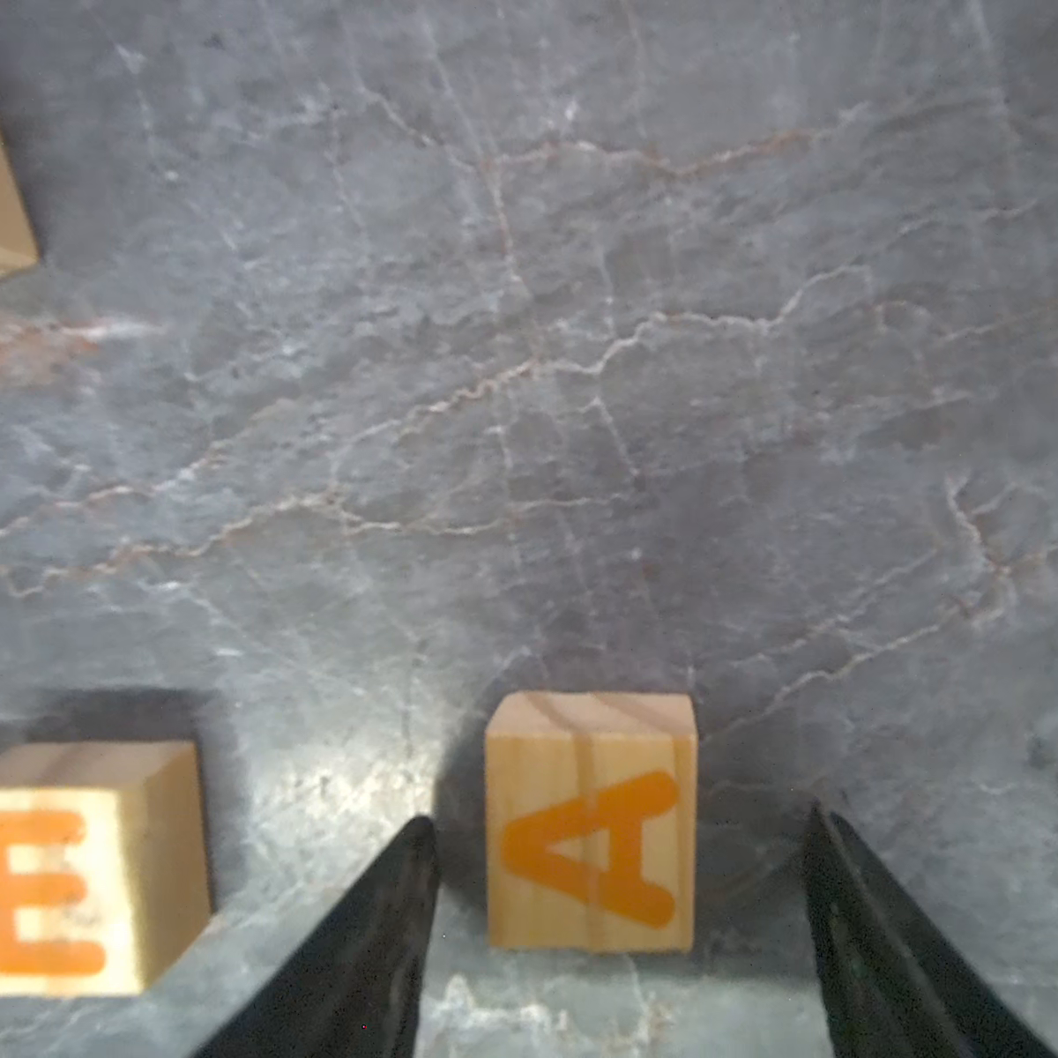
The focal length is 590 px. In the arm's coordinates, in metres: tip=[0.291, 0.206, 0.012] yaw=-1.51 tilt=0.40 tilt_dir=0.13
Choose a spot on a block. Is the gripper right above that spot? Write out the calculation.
Block: at (590, 821)
Where the gripper would land: (618, 856)
Error right in the picture ≈ -0.004 m
Error up in the picture ≈ 0.013 m
Picture right, in the arm's axes = (cos(yaw), sin(yaw)) = (cos(-1.51), sin(-1.51)) = (0.061, -0.998)
Picture up, in the arm's axes = (-sin(yaw), cos(yaw)) = (0.998, 0.061)
Move = error right × picture right + error up × picture up = -0.004 × (0.061, -0.998) + 0.013 × (0.998, 0.061) = (0.013, 0.005) m
Goal = tip + move = (0.291, 0.206) + (0.013, 0.005) = (0.304, 0.211) m
Length of the move = √(0.013² + 0.005²) = 0.014 m
Lined up (within 0.02 m)? 0.014 < 0.02, so yes
